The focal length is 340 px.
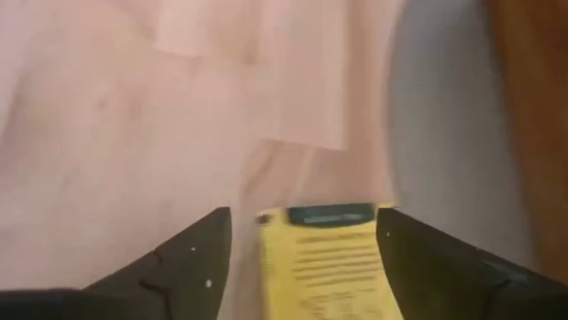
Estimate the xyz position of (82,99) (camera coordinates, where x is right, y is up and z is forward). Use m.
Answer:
(-0.082, 0.024, 0.134)

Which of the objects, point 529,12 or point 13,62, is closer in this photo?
point 13,62

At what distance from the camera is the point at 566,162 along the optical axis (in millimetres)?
159

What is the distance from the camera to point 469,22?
208 millimetres

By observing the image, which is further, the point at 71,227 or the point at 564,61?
the point at 564,61

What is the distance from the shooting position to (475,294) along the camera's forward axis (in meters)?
0.06

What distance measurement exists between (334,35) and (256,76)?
5.1cm

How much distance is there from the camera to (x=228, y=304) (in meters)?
0.13

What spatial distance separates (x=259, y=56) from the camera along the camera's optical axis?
6.34 inches

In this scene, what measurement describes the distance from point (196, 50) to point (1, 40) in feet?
0.25

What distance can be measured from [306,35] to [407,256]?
0.407ft

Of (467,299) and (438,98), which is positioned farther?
(438,98)

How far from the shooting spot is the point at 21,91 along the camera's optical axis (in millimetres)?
128

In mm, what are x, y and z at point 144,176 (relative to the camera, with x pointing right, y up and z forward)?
(-56, -7, 133)

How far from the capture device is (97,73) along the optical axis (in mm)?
138

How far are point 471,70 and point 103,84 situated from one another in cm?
19.5

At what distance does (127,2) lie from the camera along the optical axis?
0.491 feet

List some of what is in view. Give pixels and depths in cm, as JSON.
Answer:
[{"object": "yellow tea sachet", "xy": [336, 278], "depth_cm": 14.2}, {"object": "wooden tray", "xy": [554, 122], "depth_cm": 16.6}]
